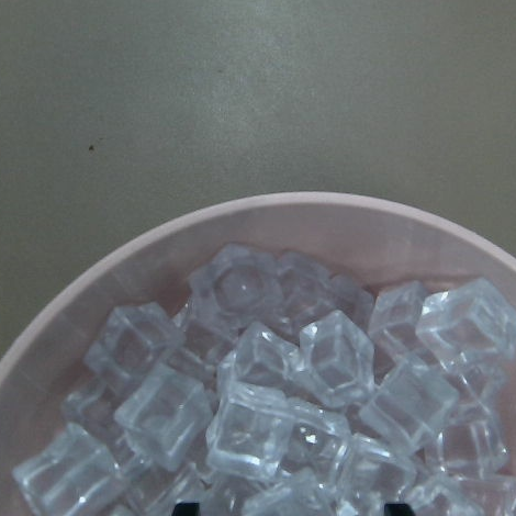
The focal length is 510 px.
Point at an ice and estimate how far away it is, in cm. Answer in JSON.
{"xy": [167, 411], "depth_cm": 16.5}
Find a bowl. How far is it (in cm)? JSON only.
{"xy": [382, 242], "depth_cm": 16.6}
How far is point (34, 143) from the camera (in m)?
0.24
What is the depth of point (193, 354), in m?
0.18
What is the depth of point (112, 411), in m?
0.17
